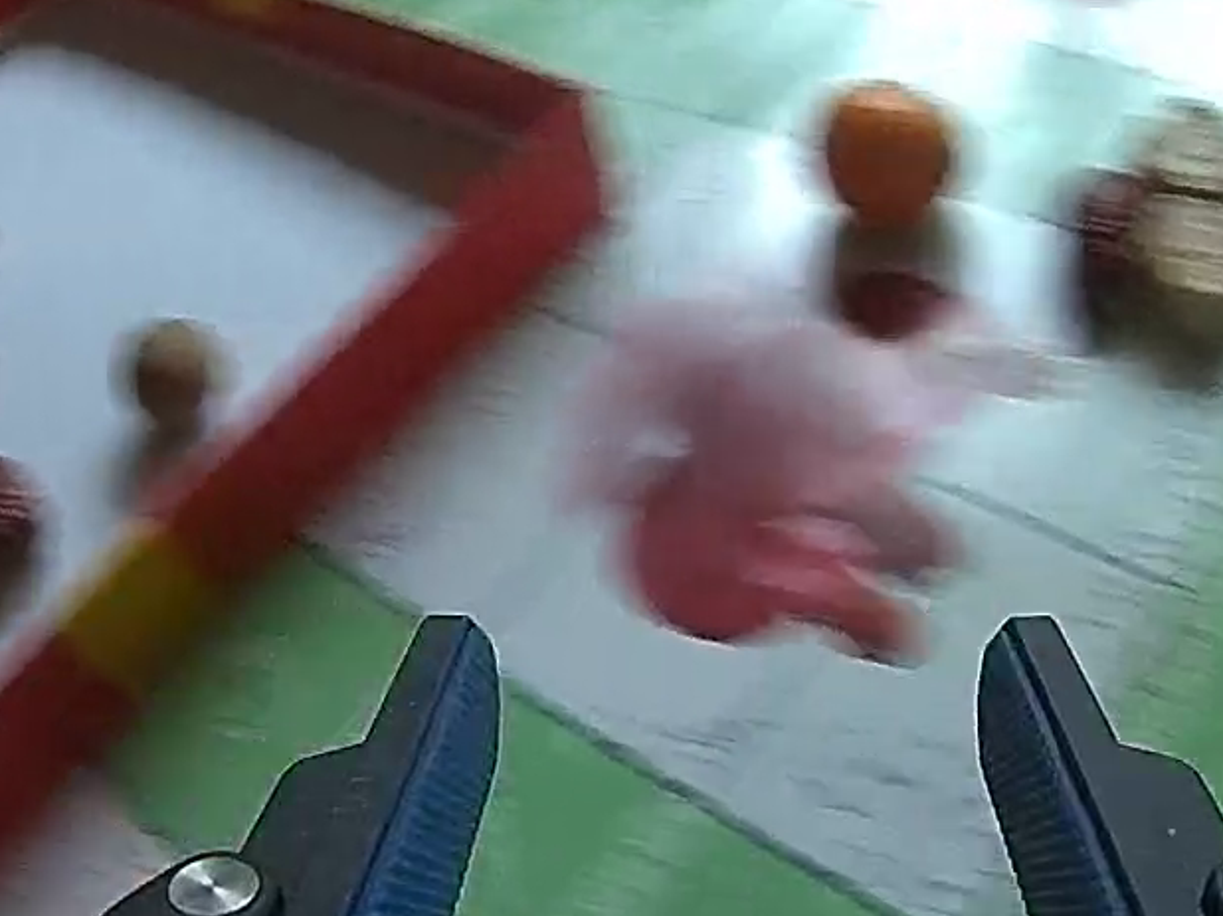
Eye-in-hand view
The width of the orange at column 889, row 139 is 0.025 meters.
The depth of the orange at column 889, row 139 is 0.234 meters.
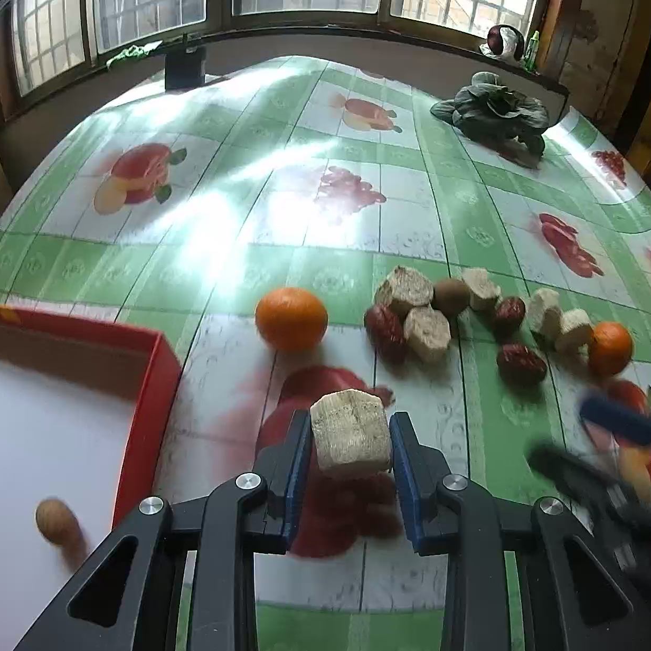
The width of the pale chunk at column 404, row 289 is 0.025 meters.
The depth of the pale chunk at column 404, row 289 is 0.165 meters.
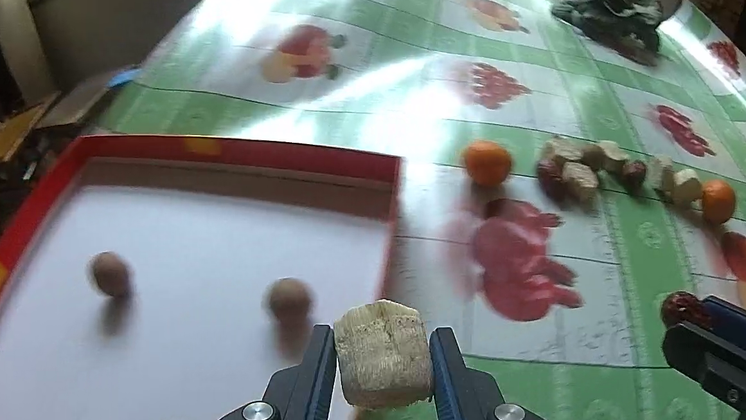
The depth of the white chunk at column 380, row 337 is 0.107 meters.
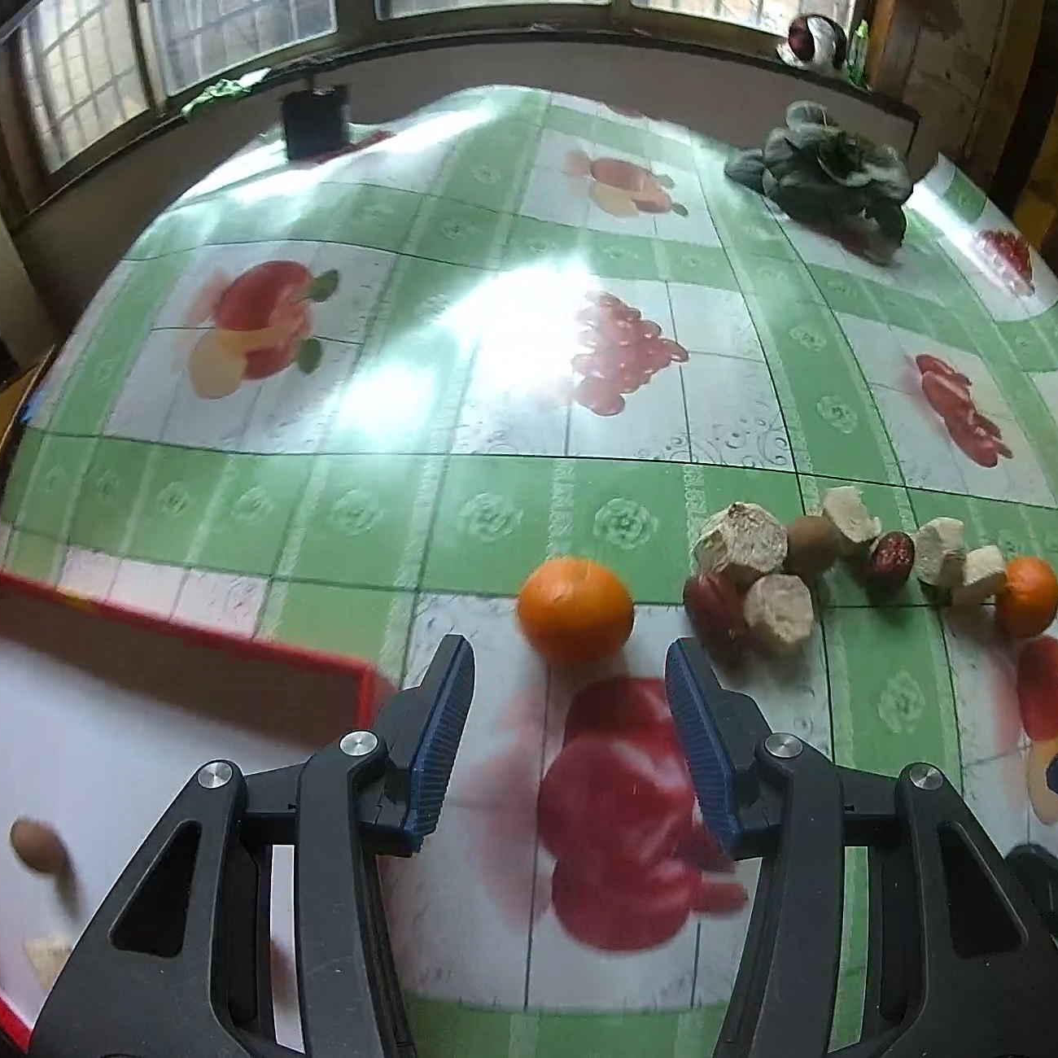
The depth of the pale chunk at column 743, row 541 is 0.157 meters.
